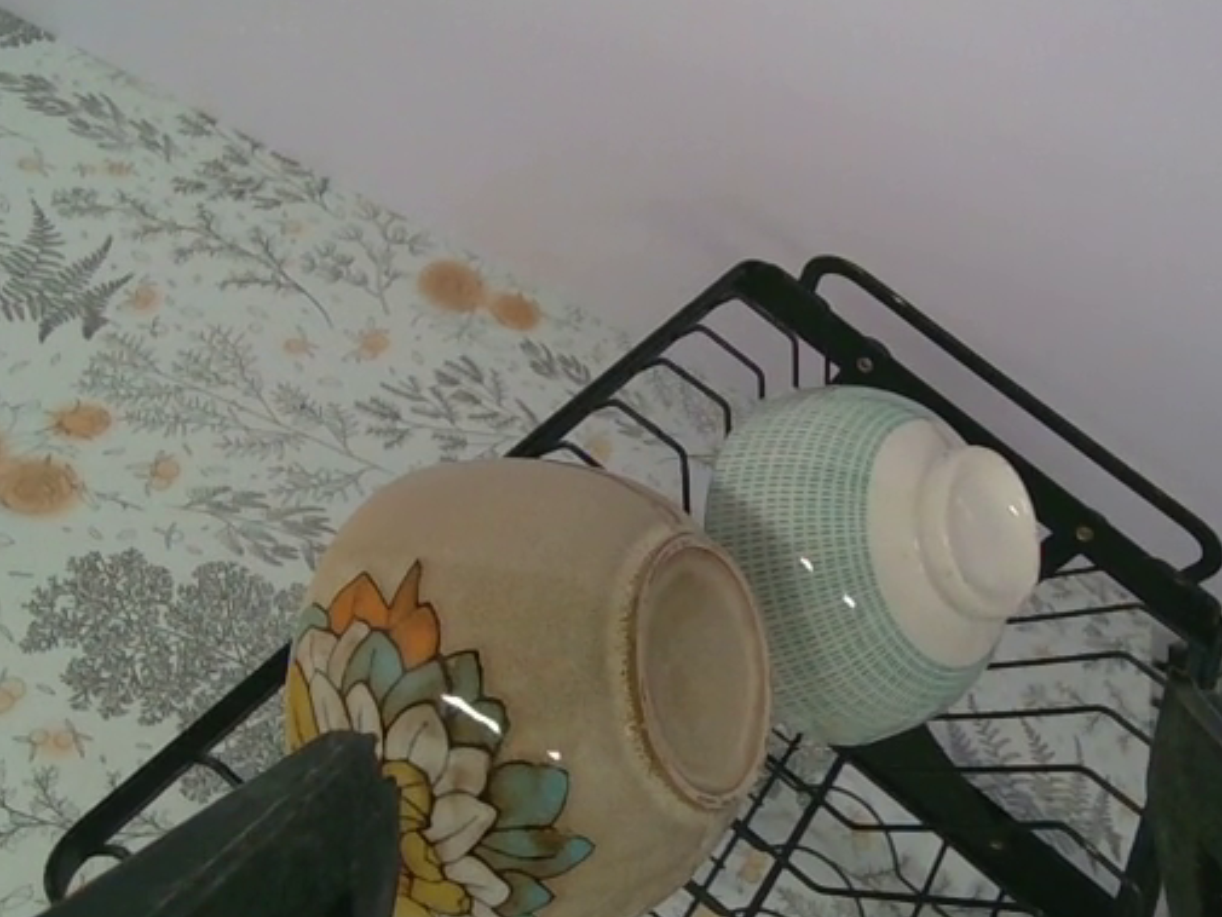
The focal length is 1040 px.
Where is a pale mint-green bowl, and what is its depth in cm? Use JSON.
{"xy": [857, 555], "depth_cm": 27.5}
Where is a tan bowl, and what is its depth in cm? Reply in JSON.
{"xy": [528, 710], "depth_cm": 18.8}
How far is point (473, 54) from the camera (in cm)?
54.8
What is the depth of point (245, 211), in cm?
59.7
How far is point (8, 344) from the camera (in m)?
0.495
